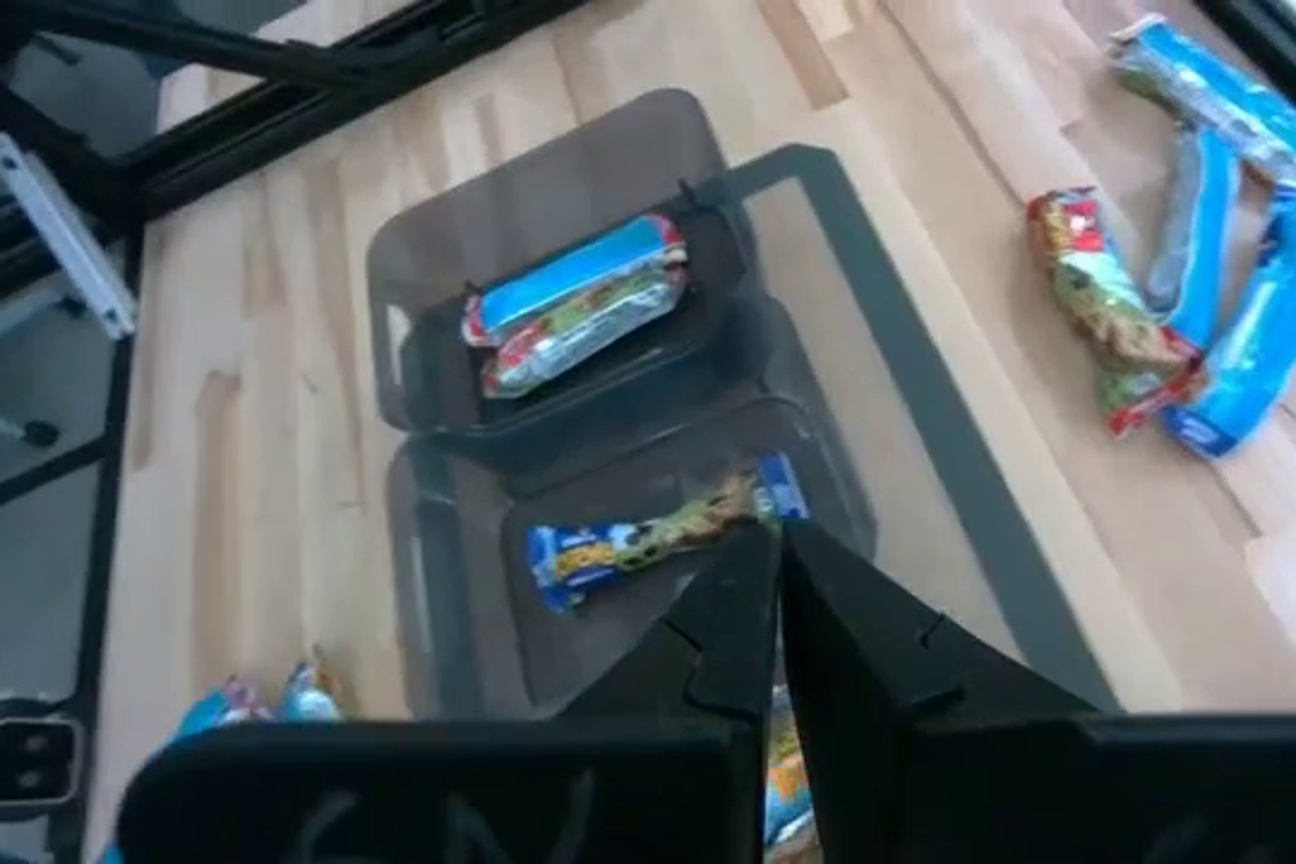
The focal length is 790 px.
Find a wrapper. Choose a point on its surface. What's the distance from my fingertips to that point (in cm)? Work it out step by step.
Where the fingertips would meet: at (792, 560), depth ≈ 10.9 cm
Wrapper: at (1292, 147), depth ≈ 36.0 cm
Forward = object depth − fingertip depth = 36.0 − 10.9 = 25.1 cm
Right of the fingertips ≈ 25.7 cm
Down from the fingertips ≈ -14.8 cm
Total distance = √(forward² + right² + down²) = √(25.1² + 25.7² + (-14.8)²) = 38.9 cm
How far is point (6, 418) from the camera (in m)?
1.879
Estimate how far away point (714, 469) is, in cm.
39.0
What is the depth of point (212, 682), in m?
0.434
